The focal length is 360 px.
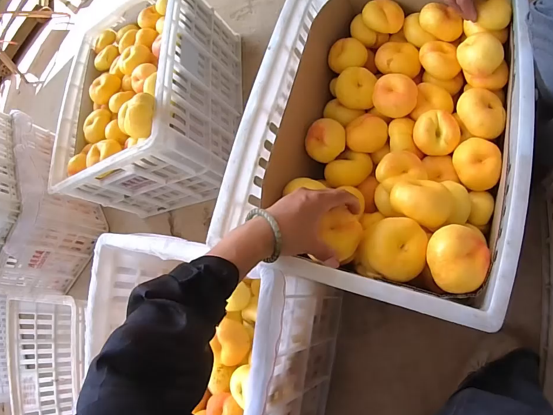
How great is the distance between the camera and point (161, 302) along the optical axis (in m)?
0.290

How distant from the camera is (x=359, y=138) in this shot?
1.762 feet

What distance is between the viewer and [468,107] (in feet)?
1.481

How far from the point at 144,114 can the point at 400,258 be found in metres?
0.457

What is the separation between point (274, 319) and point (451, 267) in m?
0.205

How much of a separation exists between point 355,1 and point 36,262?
1.016m

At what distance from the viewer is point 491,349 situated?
1.572 feet

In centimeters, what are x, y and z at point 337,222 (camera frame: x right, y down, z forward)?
(7.5, 1.8, 43.7)

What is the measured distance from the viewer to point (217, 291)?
31.4 cm

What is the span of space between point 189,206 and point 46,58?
155.8 cm

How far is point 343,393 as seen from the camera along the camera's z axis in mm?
597

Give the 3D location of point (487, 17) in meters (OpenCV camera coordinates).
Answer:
(0.292, -0.287, 0.399)

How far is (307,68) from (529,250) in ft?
1.566

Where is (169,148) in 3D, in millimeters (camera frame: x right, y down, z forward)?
(-183, -105, 600)

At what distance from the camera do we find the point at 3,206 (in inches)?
27.95

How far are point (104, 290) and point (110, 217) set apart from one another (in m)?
0.482

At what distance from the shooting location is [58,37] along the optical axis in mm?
1640

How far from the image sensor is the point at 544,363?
1.416ft
